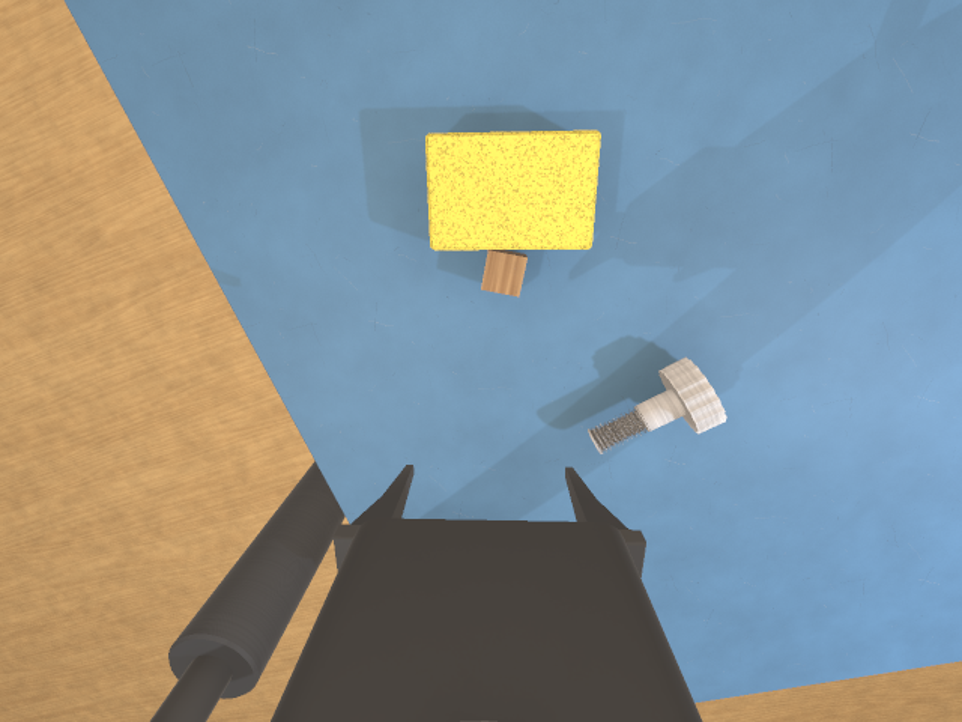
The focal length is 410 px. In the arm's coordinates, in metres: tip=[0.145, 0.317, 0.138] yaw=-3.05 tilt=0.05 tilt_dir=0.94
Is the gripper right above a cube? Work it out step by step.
Cube: pixel (504, 273)
Going straight down, the gripper lands at: (496, 358)
Gap right in the image: about 0.005 m
Gap up in the image: about 0.065 m
Image right, in the arm's axes = (cos(yaw), sin(yaw)) = (cos(-3.05), sin(-3.05)) = (-0.996, -0.091)
Image up, in the arm's axes = (-sin(yaw), cos(yaw)) = (0.091, -0.996)
Move = gap right * image right + gap up * image up = 0.005 * (-0.996, -0.091) + 0.065 * (0.091, -0.996) = (0.001, -0.065) m
Target = tip + move = (0.145, 0.317) + (0.001, -0.065) = (0.146, 0.252) m
Distance to move = sqrt(0.001^2 + (-0.065)^2) = 0.065 m
Lined up (within 0.02 m)? 0.065 >= 0.02, so no
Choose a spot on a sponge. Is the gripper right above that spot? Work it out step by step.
Sponge: pixel (511, 190)
Going straight down, the gripper lands at: (496, 358)
Gap right in the image: about 0.008 m
Gap up in the image: about 0.112 m
Image right, in the arm's axes = (cos(yaw), sin(yaw)) = (cos(-3.05), sin(-3.05)) = (-0.996, -0.091)
Image up, in the arm's axes = (-sin(yaw), cos(yaw)) = (0.091, -0.996)
Move = gap right * image right + gap up * image up = 0.008 * (-0.996, -0.091) + 0.112 * (0.091, -0.996) = (0.002, -0.112) m
Target = tip + move = (0.145, 0.317) + (0.002, -0.112) = (0.147, 0.205) m
Distance to move = sqrt(0.002^2 + (-0.112)^2) = 0.112 m
Lined up (within 0.02 m)? 0.112 >= 0.02, so no
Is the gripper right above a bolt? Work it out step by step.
Bolt: pixel (668, 406)
Going straight down, the gripper lands at: (496, 358)
Gap right in the image: about 0.114 m
Gap up in the image: about -0.019 m
Image right, in the arm's axes = (cos(yaw), sin(yaw)) = (cos(-3.05), sin(-3.05)) = (-0.996, -0.091)
Image up, in the arm's axes = (-sin(yaw), cos(yaw)) = (0.091, -0.996)
Move = gap right * image right + gap up * image up = 0.114 * (-0.996, -0.091) + (-0.019) * (0.091, -0.996) = (-0.115, 0.009) m
Target = tip + move = (0.145, 0.317) + (-0.115, 0.009) = (0.030, 0.326) m
Distance to move = sqrt((-0.115)^2 + 0.009^2) = 0.115 m
Lined up (within 0.02 m)? 0.115 >= 0.02, so no
